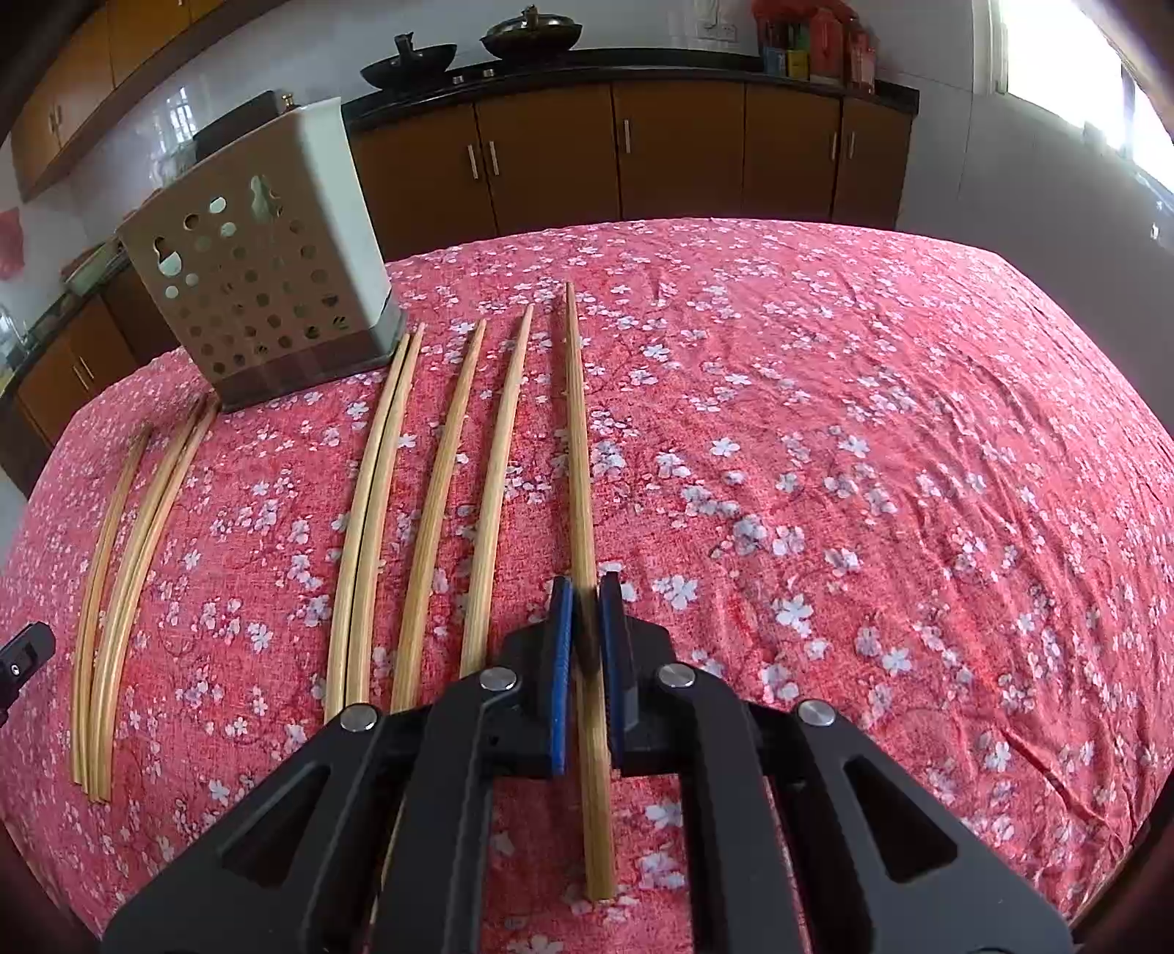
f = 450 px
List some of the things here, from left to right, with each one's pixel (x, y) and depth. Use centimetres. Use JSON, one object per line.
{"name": "white plastic utensil basket", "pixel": [263, 260], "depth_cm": 15.6}
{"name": "brown wooden cabinet", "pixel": [423, 179], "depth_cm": 102.0}
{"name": "brown wooden cabinet", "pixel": [549, 155], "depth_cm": 104.9}
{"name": "brown wooden cabinet", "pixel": [680, 142], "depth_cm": 106.0}
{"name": "brown wooden cabinet", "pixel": [792, 136], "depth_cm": 104.5}
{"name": "brown wooden cabinet", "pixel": [874, 144], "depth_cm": 103.9}

